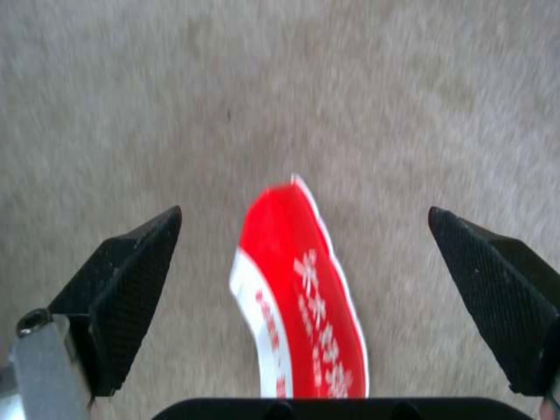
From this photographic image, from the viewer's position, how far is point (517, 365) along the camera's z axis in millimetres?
80

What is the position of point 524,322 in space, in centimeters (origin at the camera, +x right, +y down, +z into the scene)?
(6.7, 2.3, 7.7)

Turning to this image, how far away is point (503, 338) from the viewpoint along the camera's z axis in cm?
8.4

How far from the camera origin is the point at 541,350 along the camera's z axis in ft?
0.24

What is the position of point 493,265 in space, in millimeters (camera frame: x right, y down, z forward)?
(66, 13, 87)

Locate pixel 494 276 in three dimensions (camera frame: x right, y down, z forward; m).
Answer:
(0.066, 0.015, 0.086)

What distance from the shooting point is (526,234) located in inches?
10.29

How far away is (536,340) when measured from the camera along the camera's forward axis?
7.4cm

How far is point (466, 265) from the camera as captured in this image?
98 millimetres

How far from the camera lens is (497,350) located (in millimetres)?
87

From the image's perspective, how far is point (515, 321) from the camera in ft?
0.26

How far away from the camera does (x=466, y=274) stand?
99 millimetres
